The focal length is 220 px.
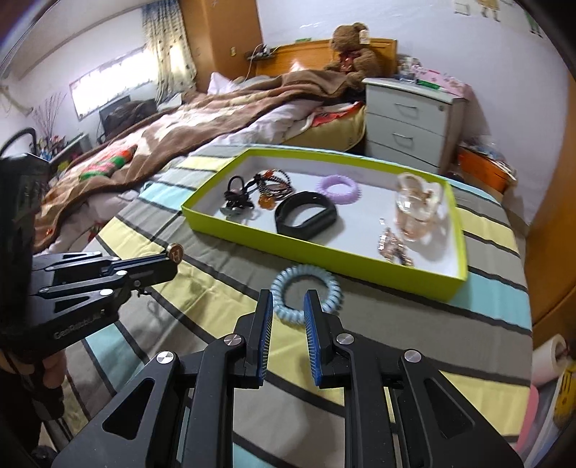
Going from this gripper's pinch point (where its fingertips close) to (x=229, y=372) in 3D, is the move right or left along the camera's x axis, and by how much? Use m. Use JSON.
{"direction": "left", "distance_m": 0.020}

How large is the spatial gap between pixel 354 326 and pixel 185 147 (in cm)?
69.3

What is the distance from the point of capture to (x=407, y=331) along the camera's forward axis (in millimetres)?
138

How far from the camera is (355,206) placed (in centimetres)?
23.6

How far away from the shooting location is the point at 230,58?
1.53 meters

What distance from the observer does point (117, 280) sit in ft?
0.36

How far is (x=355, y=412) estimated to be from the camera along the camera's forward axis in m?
0.04

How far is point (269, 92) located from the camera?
3.059 feet

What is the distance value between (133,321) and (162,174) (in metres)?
0.49

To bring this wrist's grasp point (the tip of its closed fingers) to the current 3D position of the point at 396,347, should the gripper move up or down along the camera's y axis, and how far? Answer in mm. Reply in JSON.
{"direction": "down", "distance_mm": 39}

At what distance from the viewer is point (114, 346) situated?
146 millimetres

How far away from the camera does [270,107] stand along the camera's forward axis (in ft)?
2.37

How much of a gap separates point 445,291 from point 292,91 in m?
0.93

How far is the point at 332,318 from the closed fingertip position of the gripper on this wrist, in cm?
3.9

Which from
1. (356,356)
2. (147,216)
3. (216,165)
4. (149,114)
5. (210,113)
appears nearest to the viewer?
(356,356)

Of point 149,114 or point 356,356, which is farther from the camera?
point 149,114

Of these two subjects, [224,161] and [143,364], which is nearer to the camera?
[143,364]

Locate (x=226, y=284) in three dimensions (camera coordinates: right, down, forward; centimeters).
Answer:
(-5.3, 3.8, 18.7)

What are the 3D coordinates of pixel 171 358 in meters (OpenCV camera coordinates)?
(-0.041, 0.042, 0.064)

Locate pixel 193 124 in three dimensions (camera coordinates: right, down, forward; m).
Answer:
(-0.432, -0.549, 0.863)

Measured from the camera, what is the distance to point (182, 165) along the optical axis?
0.39 meters

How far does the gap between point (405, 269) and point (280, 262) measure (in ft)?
0.35

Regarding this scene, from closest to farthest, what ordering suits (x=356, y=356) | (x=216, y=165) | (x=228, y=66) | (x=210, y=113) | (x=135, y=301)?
(x=356, y=356) < (x=135, y=301) < (x=216, y=165) < (x=210, y=113) < (x=228, y=66)

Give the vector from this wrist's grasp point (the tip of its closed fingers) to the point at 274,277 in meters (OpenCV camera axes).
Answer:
(-0.011, -0.006, 0.058)

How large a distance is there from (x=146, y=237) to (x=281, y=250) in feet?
0.62

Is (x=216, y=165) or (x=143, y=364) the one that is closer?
(x=143, y=364)

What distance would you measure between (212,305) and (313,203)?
152 mm
